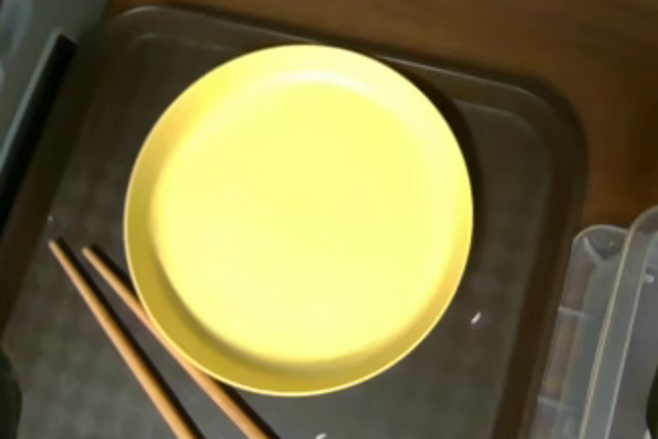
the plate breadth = 0.185 metres
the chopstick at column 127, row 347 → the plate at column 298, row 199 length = 0.123 metres
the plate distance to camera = 0.354 metres
